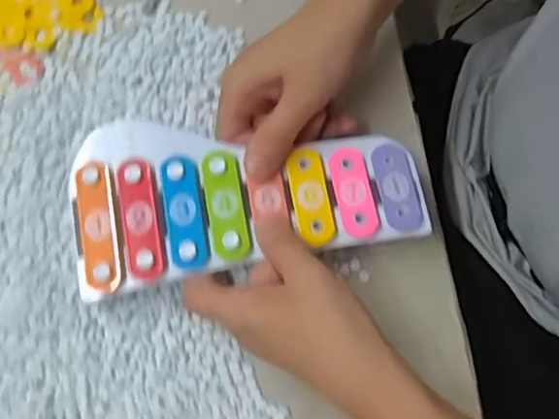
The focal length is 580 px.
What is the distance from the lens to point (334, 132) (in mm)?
394

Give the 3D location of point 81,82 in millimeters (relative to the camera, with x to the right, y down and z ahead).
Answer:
(-148, -94, 432)

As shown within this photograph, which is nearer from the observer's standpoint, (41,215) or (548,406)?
(41,215)

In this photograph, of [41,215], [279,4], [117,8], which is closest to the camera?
[41,215]

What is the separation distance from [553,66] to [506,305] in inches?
7.80

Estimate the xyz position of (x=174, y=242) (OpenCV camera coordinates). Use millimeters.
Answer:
(-67, 21, 369)

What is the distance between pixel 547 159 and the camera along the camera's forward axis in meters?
0.368

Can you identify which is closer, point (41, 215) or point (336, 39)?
point (336, 39)

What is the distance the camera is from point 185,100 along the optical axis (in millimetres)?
430

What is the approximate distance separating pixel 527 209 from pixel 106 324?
0.300 meters

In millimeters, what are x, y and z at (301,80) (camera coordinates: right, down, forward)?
(13, -80, 357)

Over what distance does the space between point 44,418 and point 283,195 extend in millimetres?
207

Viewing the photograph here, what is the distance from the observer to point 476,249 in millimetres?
477

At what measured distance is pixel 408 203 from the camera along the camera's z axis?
1.221ft

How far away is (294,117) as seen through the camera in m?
0.361

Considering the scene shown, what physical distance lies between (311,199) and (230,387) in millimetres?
134

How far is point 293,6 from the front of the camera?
1.661 feet

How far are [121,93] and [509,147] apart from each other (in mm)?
283

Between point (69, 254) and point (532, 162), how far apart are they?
1.044 feet

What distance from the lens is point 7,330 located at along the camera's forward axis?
15.14 inches

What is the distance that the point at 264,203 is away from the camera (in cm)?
37.3

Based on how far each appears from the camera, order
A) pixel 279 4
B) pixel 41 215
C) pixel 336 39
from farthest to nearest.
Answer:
1. pixel 279 4
2. pixel 41 215
3. pixel 336 39

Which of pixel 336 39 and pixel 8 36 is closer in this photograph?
pixel 336 39
